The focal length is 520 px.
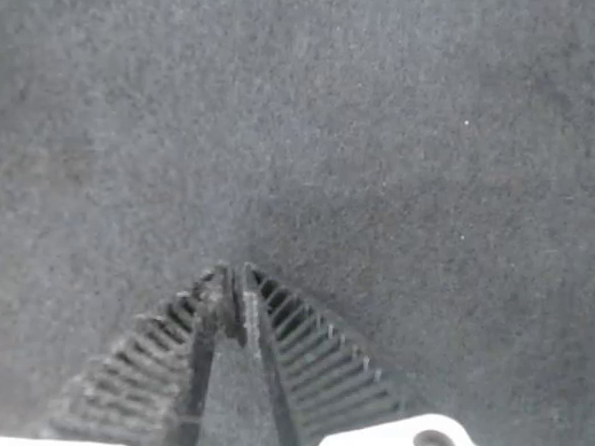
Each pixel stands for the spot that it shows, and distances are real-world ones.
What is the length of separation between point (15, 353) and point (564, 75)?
0.152 meters

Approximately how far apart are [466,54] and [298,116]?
0.135ft

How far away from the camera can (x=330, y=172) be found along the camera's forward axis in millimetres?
126

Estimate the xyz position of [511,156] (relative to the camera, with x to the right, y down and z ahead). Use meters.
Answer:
(0.051, -0.016, 0.127)

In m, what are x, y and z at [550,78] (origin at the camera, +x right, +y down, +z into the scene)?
(0.060, -0.035, 0.127)

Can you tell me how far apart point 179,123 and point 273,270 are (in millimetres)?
42

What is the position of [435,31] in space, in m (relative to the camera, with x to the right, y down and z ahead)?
(0.032, -0.044, 0.121)

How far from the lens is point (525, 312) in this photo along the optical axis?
0.134 m

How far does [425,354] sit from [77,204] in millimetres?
94

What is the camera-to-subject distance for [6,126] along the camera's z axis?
0.120 meters

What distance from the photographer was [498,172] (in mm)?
127

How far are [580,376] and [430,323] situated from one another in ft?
0.137

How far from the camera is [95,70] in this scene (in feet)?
0.391

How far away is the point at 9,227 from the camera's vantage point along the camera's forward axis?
0.124 metres

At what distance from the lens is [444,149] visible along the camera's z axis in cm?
12.6

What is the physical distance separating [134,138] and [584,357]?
125 mm

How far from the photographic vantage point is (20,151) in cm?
12.1

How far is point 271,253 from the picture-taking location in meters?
0.128
